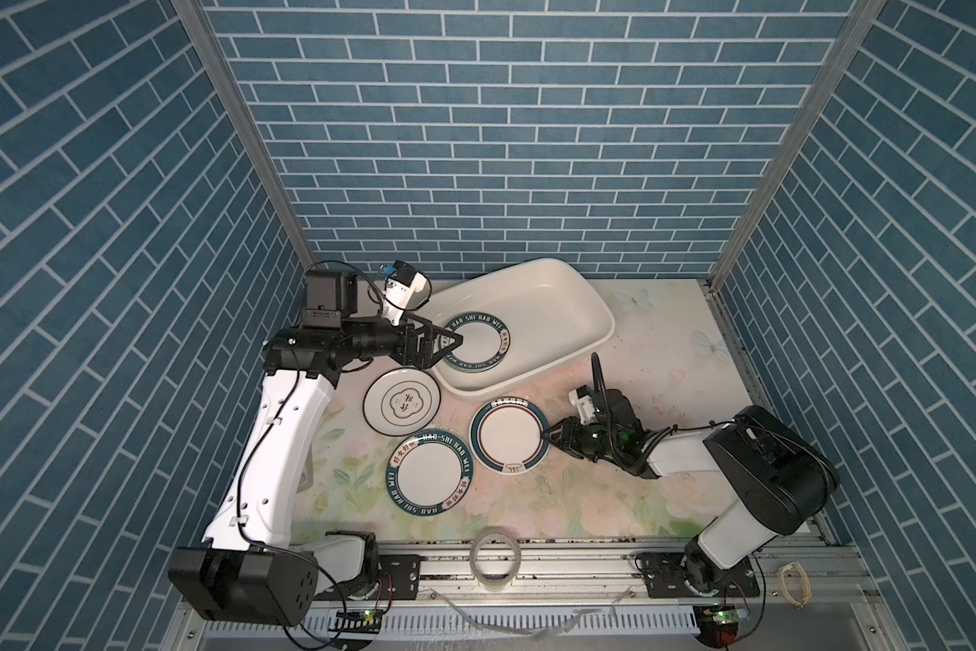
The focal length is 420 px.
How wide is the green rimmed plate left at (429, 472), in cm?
17.5
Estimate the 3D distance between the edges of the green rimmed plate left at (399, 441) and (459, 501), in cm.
18.0
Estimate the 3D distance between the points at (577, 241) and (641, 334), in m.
0.310
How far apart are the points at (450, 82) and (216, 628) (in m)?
1.084
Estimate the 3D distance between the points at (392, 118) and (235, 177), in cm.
35.7
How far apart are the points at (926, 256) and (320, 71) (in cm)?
111.4
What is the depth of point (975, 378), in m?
0.582
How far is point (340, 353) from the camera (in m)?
0.509
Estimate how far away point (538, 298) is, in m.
1.156
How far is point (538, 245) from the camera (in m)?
1.167
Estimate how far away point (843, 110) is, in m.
0.811
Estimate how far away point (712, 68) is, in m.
0.830
